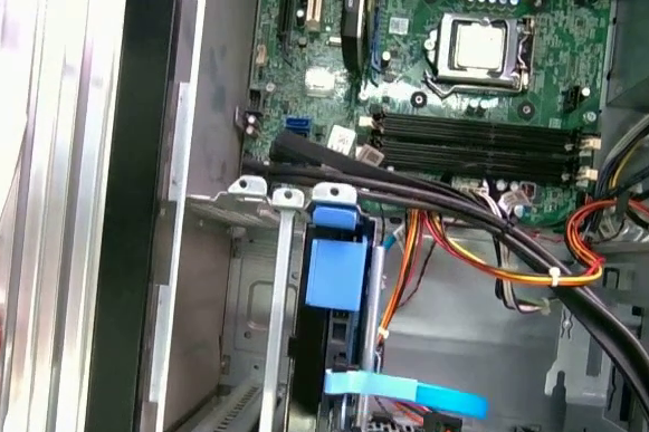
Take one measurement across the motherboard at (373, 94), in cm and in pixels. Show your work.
Real size: about 24.5 cm
Opposite edges: (251, 82), (597, 116)
Size in the image = sqrt((597 - 251)^2 + (116 - 82)^2) = 348 px
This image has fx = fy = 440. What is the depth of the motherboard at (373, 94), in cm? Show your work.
Depth = focal length * real size / size in the image = 440 * 24.5 / 348 = 31.0 cm
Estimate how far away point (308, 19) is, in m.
0.299
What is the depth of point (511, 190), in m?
0.299
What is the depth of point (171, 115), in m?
0.163
